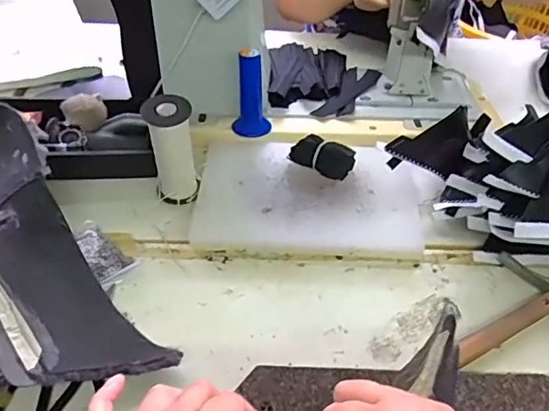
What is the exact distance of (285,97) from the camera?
2.805 feet

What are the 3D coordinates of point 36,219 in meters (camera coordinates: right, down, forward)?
(-0.273, 0.016, 0.624)

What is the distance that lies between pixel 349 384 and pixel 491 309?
38.0 centimetres

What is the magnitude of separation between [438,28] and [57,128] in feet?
1.933

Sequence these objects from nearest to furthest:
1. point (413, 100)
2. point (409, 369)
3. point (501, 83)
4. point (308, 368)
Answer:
1. point (409, 369)
2. point (308, 368)
3. point (413, 100)
4. point (501, 83)

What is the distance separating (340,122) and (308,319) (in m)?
0.343

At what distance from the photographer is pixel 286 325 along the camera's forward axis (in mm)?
615

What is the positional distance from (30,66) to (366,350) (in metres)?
0.736

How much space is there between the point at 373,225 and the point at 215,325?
0.240 metres

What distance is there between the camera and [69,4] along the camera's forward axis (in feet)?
3.623

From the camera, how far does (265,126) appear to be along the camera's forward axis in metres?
0.812

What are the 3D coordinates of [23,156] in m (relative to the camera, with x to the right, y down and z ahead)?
(-0.299, -0.058, 0.651)

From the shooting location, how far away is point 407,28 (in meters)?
0.813

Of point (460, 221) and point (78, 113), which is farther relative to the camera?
point (78, 113)

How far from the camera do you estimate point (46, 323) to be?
0.565m

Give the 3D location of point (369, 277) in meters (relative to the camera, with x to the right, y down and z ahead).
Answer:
(0.118, 0.090, 0.654)

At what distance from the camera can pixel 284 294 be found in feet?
2.107

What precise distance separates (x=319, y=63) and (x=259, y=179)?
321mm

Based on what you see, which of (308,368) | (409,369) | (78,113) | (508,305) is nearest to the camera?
(409,369)

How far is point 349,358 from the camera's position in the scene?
0.587 m

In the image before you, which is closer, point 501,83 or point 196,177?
point 196,177

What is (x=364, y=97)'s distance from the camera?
2.892 ft
